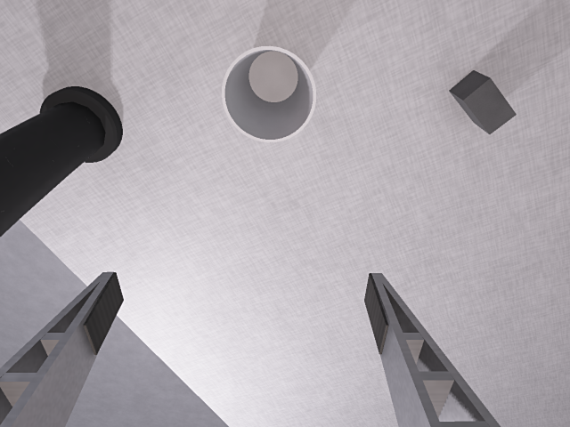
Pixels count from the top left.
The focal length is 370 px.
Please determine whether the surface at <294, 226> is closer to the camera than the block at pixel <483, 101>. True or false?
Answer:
false
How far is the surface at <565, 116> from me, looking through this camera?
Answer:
436 millimeters
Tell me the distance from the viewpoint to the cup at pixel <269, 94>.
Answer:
426 millimeters
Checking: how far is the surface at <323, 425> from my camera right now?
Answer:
802 millimeters
